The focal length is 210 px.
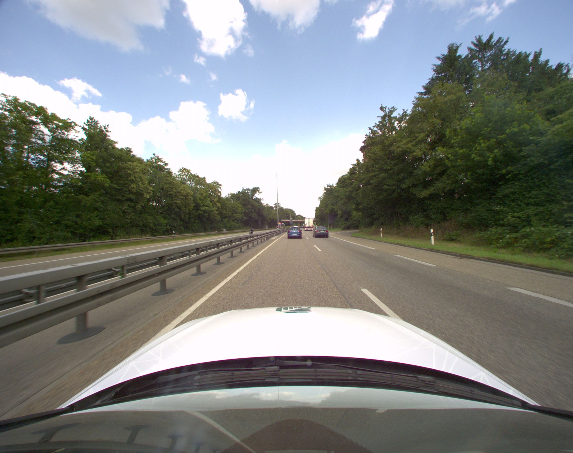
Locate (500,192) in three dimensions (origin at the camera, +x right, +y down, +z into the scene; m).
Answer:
(11.71, -1.79, 11.97)

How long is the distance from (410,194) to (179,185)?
32.6m

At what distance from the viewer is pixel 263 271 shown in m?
7.39

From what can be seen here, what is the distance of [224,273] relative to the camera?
7131mm

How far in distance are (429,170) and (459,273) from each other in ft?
45.6

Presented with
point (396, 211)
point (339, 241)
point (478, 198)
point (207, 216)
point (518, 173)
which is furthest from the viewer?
point (207, 216)

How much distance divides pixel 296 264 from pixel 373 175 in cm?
1894

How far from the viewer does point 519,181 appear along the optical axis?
37.5 feet

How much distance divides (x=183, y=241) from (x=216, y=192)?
2642cm

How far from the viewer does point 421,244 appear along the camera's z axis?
14.6m

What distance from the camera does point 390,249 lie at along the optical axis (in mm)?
13519

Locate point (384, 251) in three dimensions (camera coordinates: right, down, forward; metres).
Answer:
(5.39, 1.51, 12.35)

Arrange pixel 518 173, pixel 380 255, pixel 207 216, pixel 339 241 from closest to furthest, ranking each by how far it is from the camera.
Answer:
1. pixel 380 255
2. pixel 518 173
3. pixel 339 241
4. pixel 207 216

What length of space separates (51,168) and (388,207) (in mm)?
35812

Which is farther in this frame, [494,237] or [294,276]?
[494,237]

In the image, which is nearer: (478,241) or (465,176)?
(478,241)

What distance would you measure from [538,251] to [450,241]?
5440 millimetres

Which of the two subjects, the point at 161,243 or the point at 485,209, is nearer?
the point at 485,209

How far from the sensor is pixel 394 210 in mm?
25395

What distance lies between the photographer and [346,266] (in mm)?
8165

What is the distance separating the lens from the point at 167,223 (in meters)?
33.7

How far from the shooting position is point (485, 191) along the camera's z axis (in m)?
14.0

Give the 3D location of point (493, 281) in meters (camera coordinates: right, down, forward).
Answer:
(5.45, 1.49, 5.75)
